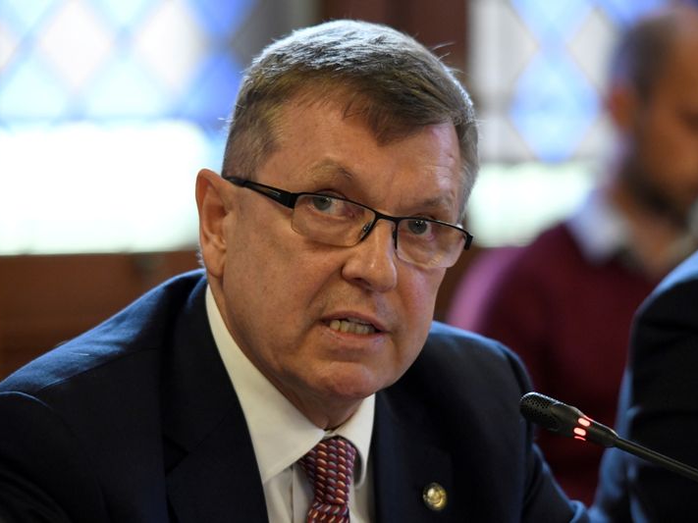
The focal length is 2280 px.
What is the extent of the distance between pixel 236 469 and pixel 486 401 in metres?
0.72

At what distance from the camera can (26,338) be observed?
6338 millimetres

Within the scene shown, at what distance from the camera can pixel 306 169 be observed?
3.32 meters

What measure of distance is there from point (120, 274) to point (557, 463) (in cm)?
138

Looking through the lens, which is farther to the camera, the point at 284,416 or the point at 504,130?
the point at 504,130

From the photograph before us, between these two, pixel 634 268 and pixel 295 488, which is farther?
pixel 634 268

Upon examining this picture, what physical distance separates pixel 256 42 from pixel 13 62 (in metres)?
1.01

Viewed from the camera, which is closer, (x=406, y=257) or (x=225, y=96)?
(x=406, y=257)

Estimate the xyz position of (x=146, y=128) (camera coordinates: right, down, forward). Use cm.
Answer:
(-59, -39, 669)

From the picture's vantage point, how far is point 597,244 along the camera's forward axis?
271 inches

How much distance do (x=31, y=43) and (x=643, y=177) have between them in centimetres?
199

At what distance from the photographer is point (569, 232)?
273 inches

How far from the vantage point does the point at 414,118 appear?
133 inches

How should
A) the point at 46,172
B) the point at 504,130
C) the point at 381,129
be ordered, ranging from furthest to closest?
1. the point at 504,130
2. the point at 46,172
3. the point at 381,129

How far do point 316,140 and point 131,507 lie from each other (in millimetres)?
607

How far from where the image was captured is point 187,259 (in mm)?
6800

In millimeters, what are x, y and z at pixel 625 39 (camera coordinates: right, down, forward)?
(886, -710, 7306)

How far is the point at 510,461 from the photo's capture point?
3887 millimetres

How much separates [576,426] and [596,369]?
3.39m

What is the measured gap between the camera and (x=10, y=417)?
10.0ft

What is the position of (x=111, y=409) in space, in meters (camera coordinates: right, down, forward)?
(-0.34, 0.21, 3.22)

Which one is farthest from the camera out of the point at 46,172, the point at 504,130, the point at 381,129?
the point at 504,130

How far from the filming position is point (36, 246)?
253 inches
